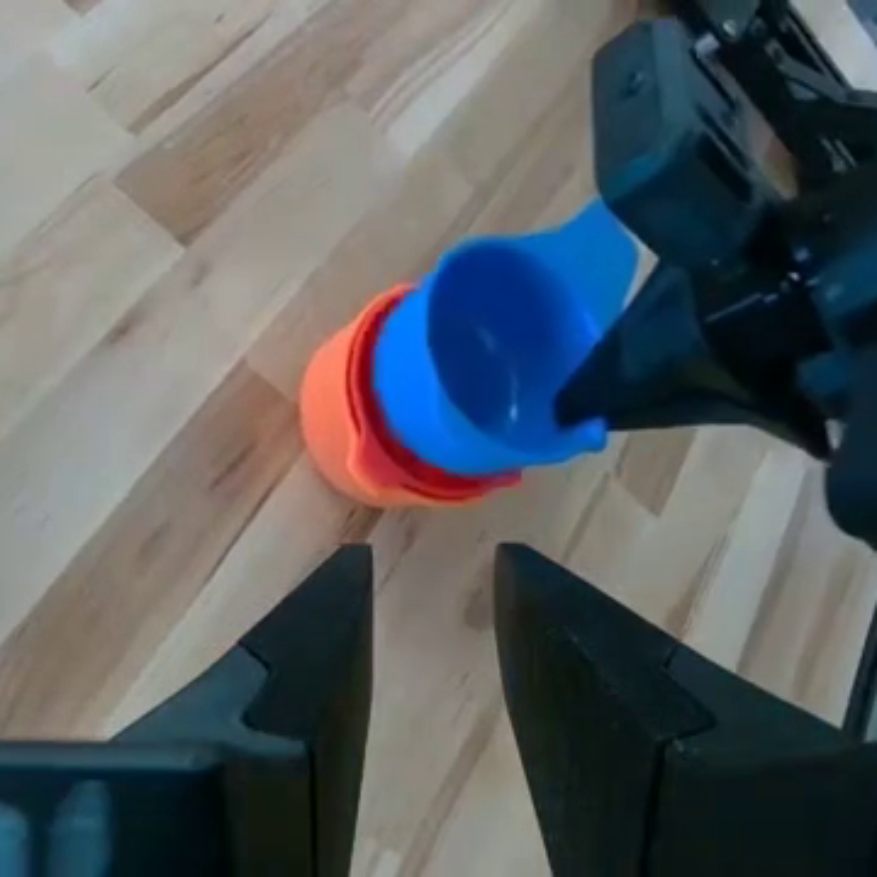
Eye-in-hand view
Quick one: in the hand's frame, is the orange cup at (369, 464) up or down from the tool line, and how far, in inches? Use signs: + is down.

1.8

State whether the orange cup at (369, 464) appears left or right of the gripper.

left

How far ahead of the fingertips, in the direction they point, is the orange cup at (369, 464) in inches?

6.4

